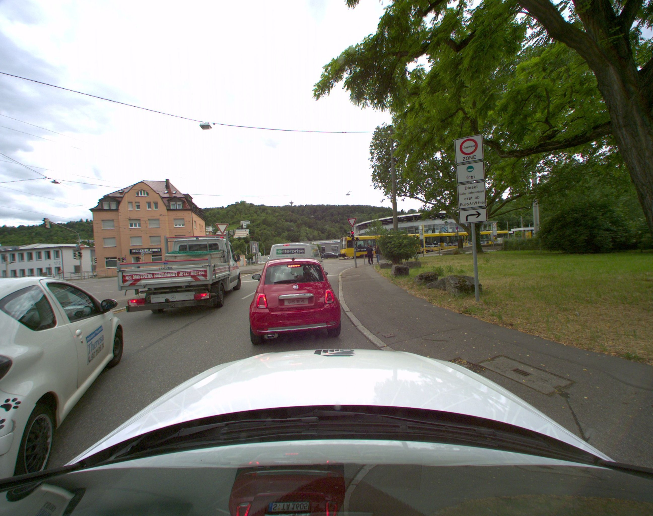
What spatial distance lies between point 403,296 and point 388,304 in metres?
1.21

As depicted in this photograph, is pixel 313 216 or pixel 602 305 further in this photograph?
pixel 313 216

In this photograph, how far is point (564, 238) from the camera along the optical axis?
1929 cm

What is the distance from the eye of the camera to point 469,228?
23924mm

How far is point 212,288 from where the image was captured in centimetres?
834

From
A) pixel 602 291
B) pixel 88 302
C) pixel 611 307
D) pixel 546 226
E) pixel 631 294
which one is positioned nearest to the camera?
pixel 88 302

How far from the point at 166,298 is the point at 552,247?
2804cm

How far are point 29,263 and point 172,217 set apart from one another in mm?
32608

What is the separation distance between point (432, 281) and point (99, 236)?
56.2 metres

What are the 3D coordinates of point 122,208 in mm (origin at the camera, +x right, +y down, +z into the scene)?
(-37466, -8556, 43768)

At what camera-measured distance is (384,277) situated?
473 inches

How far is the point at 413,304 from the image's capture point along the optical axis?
21.0 ft

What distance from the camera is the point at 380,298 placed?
7.39 meters

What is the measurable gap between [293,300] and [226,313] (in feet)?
11.3

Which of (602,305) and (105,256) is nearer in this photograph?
(602,305)

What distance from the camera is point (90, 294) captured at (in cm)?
312

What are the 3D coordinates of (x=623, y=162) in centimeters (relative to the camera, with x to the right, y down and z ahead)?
(519, -165, 434)

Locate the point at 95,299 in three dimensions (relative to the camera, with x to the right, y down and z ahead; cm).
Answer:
(-312, 56, 324)

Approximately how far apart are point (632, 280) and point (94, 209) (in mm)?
61830

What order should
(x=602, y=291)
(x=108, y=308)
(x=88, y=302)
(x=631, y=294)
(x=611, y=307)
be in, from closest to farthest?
(x=88, y=302)
(x=108, y=308)
(x=611, y=307)
(x=631, y=294)
(x=602, y=291)

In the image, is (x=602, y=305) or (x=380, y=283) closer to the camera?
(x=602, y=305)

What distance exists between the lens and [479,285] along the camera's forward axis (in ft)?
25.6

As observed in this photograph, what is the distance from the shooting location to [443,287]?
306 inches
